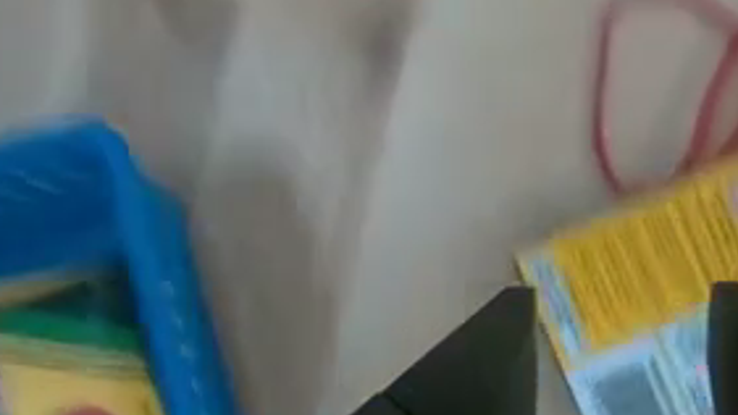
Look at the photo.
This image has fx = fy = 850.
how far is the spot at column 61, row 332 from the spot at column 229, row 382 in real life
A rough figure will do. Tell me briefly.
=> Close to 4 cm.
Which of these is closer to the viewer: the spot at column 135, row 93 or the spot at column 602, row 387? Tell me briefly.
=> The spot at column 602, row 387, I think.
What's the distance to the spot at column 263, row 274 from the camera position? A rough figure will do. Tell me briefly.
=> Roughly 23 cm.
